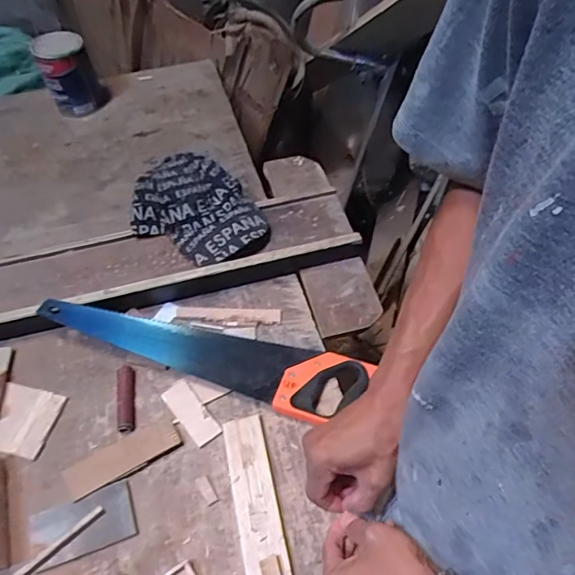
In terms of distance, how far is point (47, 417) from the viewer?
66.0 cm

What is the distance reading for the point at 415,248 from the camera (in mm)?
1402

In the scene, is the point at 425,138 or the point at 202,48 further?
the point at 202,48

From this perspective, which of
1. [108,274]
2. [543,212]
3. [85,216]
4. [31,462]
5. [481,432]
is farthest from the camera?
[85,216]

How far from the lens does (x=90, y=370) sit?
0.72 m

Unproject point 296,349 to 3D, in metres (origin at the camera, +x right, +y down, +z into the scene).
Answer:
(0.012, 0.099, 0.695)

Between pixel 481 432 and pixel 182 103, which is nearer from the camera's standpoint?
pixel 481 432

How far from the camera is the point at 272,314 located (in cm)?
75.4

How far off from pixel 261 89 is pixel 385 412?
1084 millimetres

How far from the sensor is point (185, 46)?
4.138ft

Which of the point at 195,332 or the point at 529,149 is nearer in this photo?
the point at 529,149

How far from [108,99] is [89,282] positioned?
569 mm

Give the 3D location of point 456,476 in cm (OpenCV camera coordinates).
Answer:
(11.6, 13.2, 30.6)

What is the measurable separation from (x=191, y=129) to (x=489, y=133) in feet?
2.87

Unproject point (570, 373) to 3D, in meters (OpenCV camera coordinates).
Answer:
(0.135, 0.043, 0.219)

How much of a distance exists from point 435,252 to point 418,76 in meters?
0.14

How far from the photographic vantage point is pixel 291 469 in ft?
1.96

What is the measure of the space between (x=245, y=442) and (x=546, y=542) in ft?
1.43

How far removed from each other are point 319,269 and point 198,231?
0.714 feet

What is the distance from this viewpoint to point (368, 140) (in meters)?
1.35

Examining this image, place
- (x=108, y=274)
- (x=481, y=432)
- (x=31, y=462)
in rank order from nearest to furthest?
(x=481, y=432) < (x=31, y=462) < (x=108, y=274)

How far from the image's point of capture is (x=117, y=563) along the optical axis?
532 millimetres

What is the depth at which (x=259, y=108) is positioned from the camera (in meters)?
1.31
